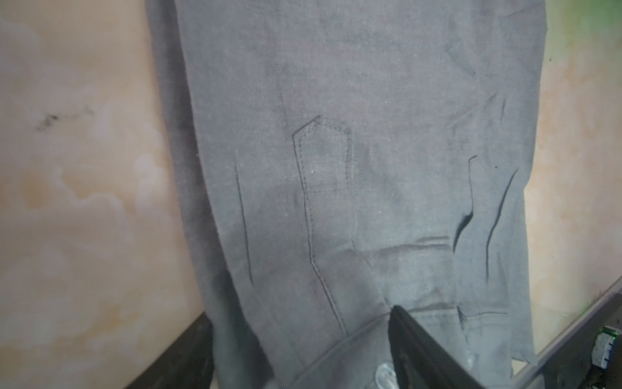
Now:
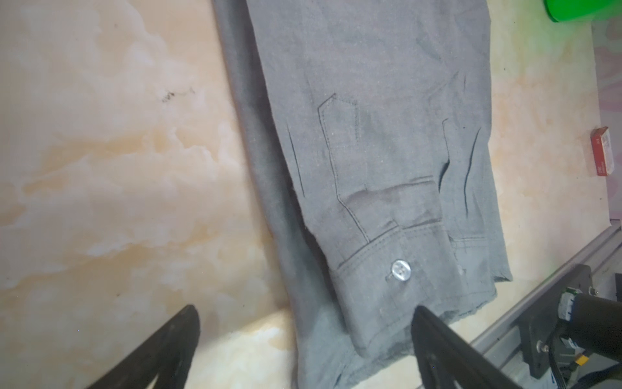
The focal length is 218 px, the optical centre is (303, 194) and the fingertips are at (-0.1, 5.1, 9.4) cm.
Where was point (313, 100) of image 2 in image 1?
[287, 123]
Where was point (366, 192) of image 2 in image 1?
[354, 254]
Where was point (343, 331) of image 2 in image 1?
out of view
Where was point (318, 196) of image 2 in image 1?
[280, 262]
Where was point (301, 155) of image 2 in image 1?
[260, 204]
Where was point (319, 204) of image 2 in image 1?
[280, 273]
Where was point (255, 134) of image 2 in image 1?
[187, 173]
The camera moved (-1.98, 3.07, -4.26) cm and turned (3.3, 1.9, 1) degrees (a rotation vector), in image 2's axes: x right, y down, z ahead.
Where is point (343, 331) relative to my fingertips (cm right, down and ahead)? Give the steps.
Match in image 1: out of view, so can't triangulate
Depth ≈ 14.8 cm
Right of the camera ≈ 2.7 cm
Down from the camera ≈ 8.7 cm
Offset = (right, down, depth) − fingertips = (2.7, 8.7, 14.8) − (-0.1, 5.1, 9.4) = (2.8, 3.6, 5.4) cm
Would closing now pinch that exact spot? no
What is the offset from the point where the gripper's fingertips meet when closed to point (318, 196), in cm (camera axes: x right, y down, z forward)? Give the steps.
Match in image 1: (280, 262)
Lens distortion: small
Without the rotation = (280, 262) rotated by (-3.3, -1.9, -1) degrees = (273, 277)
Parallax in y = 277 − 196 = 81 px
Pixels from centre = 277 − 194 = 83 px
Depth = (focal length × move down − pixels from centre × move ahead) / parallax = (218 × 3.07 − 83 × (-4.26)) / 81 = (669.26 − (-353.58)) / 81 = 1022.84 / 81 = 12.6 cm
Right of the camera = (x − centre x) × depth / focal length = (318 − 303) × 12.6 / 218 = 0.9 cm
Down from the camera = (y − centre y) × depth / focal length = (196 − 194) × 12.6 / 218 = 0.1 cm
Offset = (right, down, depth) − fingertips = (0.9, 0.1, 12.6) − (-0.1, 5.1, 9.4) = (1.0, -5.0, 3.2) cm
Would closing now pinch that exact spot? no
